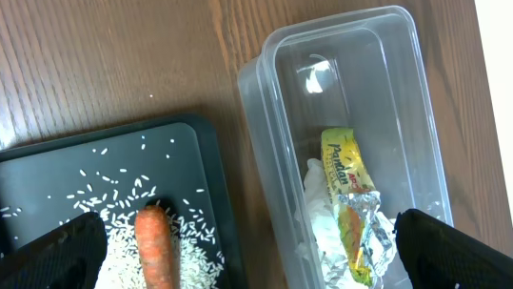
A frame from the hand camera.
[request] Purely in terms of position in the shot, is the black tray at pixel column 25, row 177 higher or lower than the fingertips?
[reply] Higher
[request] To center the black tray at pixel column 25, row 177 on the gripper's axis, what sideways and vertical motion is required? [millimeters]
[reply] Left 177 millimeters; down 77 millimeters
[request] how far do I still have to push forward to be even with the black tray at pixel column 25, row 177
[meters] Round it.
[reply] ~0.13 meters
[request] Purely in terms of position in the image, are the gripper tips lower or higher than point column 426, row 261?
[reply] Higher
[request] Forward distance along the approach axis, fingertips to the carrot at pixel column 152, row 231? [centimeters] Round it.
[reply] ~11 centimeters
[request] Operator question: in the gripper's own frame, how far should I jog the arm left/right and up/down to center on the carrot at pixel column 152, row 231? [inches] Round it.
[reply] Left 3 inches; down 5 inches
